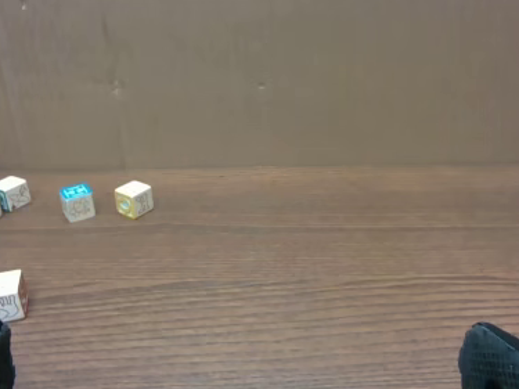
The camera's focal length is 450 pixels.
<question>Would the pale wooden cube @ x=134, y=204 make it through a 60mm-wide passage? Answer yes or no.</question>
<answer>Yes.</answer>
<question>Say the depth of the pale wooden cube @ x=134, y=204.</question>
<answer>505mm.</answer>
